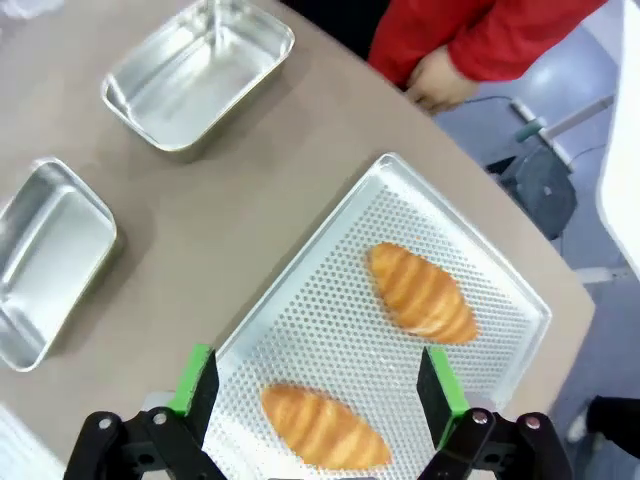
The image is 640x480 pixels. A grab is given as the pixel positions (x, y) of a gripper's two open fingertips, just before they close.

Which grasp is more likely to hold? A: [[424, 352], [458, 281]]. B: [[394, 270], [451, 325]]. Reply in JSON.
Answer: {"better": "A", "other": "too_narrow"}

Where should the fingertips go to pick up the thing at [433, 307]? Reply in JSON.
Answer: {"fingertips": [[418, 341], [429, 257]]}

